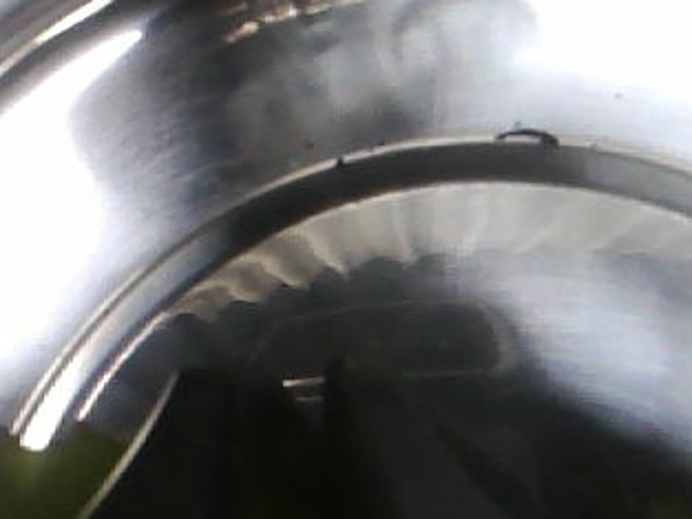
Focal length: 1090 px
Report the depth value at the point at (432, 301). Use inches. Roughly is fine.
About 5 in.
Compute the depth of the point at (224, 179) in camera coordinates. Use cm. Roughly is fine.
13 cm, roughly.
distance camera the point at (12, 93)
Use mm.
Approximately 123 mm.
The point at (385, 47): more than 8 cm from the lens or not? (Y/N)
Y
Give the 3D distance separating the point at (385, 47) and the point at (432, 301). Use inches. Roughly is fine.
Just about 1 in.
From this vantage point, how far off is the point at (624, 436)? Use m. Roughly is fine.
Its depth is about 0.12 m.
